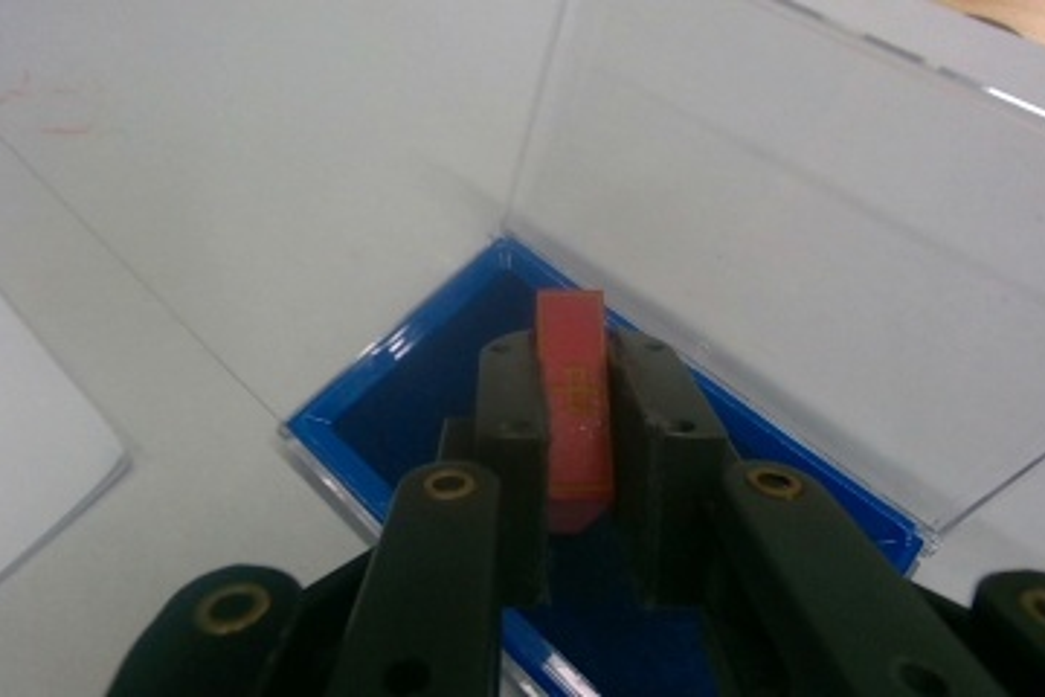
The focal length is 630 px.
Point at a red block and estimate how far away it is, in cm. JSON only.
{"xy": [570, 381], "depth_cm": 9.7}
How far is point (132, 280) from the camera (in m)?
0.206
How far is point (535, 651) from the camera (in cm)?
13.4
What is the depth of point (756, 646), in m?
0.063
